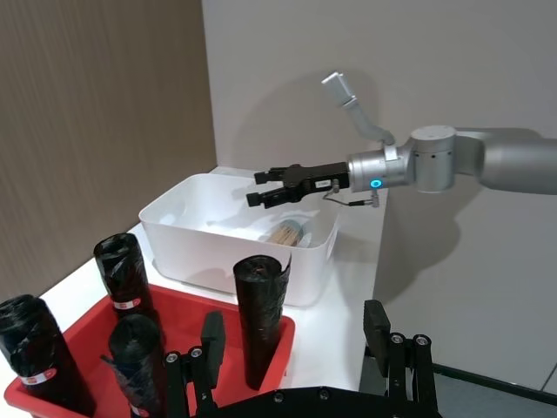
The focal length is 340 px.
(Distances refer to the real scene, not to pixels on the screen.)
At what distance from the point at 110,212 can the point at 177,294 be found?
1.012 ft

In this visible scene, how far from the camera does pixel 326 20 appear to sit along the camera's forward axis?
755mm

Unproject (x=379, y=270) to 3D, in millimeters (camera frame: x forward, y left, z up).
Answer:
(1014, -294, -195)

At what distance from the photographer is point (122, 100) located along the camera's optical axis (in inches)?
25.20

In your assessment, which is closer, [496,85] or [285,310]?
[285,310]

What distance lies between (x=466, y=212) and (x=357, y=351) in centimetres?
59.0

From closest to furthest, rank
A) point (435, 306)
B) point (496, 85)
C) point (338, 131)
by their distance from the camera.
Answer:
point (496, 85)
point (338, 131)
point (435, 306)

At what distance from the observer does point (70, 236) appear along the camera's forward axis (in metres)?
0.577

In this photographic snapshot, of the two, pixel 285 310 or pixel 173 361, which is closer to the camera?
pixel 173 361

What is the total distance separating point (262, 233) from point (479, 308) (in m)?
0.702

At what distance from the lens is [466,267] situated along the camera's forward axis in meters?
0.923

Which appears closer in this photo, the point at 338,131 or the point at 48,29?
the point at 48,29

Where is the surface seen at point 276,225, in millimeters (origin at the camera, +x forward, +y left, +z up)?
(676, 7, -42)

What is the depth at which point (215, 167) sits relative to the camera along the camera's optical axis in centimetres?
100.6

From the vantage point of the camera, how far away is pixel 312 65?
80.8cm

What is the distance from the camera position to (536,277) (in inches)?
34.39

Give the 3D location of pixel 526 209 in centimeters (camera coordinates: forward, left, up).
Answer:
(81.2, -58.9, -1.1)

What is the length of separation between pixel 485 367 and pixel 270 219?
34.48 inches

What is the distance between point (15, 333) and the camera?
280mm

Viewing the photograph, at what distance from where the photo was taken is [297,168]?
0.525 m

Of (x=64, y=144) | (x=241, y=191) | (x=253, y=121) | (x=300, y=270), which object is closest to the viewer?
(x=300, y=270)

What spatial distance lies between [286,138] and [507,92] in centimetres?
50.3

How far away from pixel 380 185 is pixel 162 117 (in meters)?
0.515
